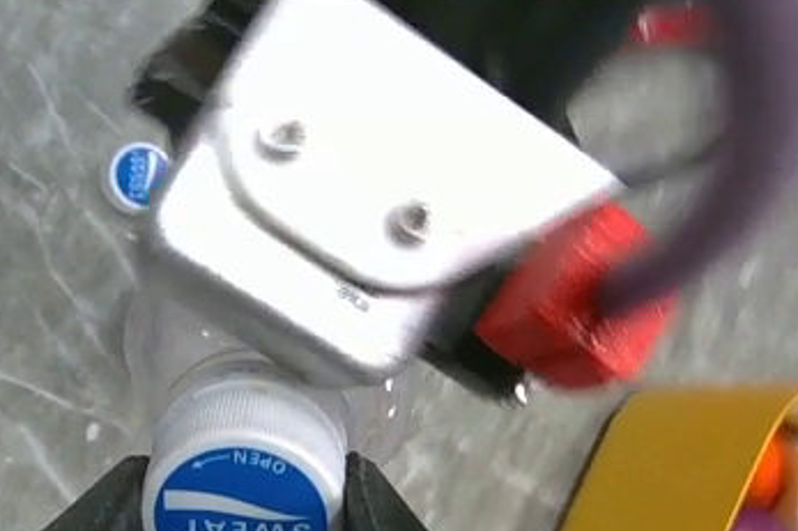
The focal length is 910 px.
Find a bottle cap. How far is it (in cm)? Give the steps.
Location: (247, 474)
Edge pixels: (149, 477), (344, 490)
Size in the image = √((344 − 149)² + (490 − 477)²) = 195 px
Physical size ≈ 2.7 cm
Depth = focal length × physical size / size in the image = 910 × 2.7 / 195 = 12.6 cm
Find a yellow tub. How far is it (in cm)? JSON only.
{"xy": [661, 493], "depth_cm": 43.6}
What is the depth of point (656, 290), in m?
0.094
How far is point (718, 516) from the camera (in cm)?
39.5
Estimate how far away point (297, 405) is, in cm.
13.2
